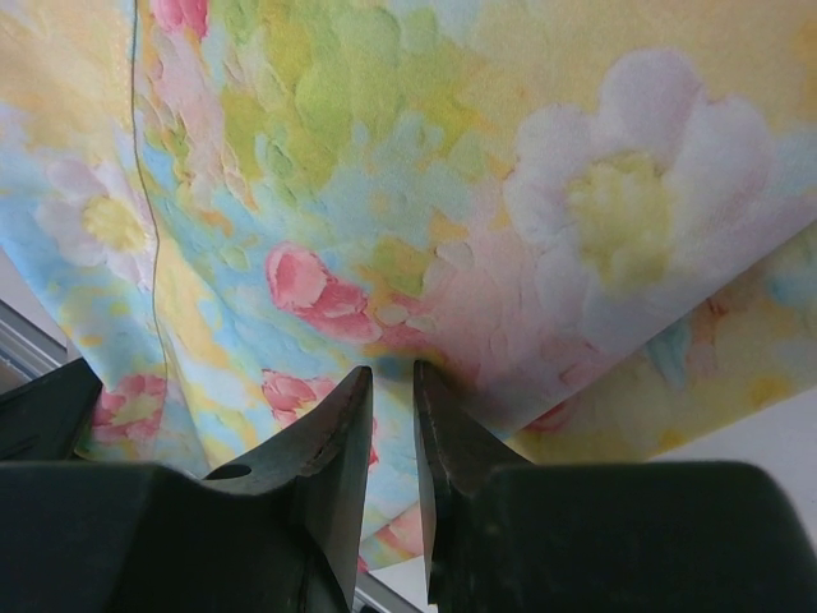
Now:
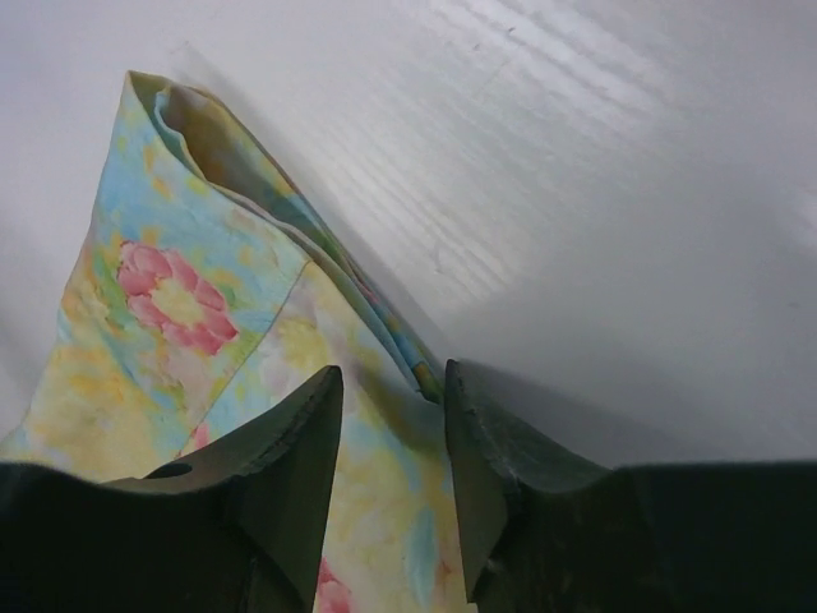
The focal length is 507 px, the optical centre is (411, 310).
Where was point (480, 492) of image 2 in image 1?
on the gripper
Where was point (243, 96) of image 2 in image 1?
out of view
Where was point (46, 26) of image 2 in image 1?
out of view
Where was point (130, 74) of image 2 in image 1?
out of view
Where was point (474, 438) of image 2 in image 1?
on the gripper
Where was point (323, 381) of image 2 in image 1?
on the gripper
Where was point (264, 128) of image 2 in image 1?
out of view
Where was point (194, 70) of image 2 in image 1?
out of view
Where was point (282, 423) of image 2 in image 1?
on the gripper
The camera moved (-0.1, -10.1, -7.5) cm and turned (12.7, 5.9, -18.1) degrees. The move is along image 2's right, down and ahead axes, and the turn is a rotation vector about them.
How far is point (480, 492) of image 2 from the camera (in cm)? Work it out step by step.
Match in image 1: it moves with the camera, so can't triangulate
Estimated depth ≈ 7.8 cm
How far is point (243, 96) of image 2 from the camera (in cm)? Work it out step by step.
Match in image 1: out of view, so can't triangulate
Estimated depth ≈ 16.5 cm
